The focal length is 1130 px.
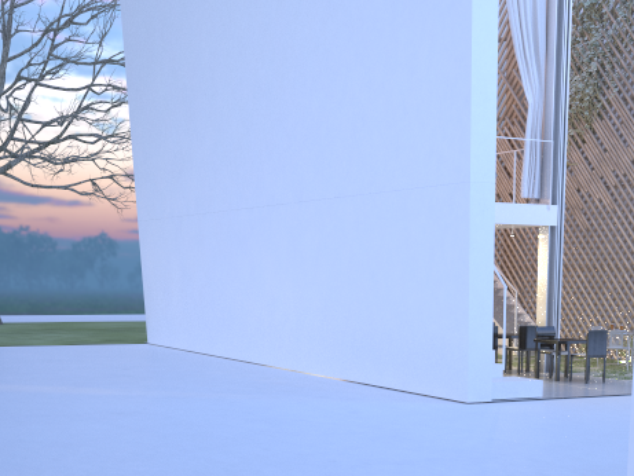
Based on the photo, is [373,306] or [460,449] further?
[373,306]

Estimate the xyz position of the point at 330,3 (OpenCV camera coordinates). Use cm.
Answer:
(14, -162, 976)

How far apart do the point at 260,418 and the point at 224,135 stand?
5.31 m

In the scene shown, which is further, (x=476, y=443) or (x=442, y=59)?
(x=442, y=59)

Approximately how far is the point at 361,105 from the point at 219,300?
143 inches

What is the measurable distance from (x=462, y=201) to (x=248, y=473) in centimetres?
340

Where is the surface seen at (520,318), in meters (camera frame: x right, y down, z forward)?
(2.27, 0.81, 13.24)

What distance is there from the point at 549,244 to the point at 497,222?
0.61m

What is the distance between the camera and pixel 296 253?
34.3 ft

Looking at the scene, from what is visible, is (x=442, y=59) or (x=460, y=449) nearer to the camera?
(x=460, y=449)

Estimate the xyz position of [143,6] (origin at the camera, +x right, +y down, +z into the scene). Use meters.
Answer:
(-1.76, -2.22, 14.06)

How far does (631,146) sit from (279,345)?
407cm

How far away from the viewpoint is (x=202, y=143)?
1254 cm

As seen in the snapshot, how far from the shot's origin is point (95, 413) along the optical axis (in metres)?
7.34

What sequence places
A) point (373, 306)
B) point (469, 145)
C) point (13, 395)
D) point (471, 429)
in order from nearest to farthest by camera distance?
point (471, 429) → point (469, 145) → point (13, 395) → point (373, 306)

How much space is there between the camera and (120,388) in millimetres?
8967

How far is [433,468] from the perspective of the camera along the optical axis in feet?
16.8

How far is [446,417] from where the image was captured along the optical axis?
23.1 ft

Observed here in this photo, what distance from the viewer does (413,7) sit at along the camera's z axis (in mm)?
8569

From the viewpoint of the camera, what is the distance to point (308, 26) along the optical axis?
1014cm

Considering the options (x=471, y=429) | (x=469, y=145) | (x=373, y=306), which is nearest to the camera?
(x=471, y=429)

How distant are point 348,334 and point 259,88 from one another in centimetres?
259

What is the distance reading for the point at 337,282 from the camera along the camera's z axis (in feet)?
31.8
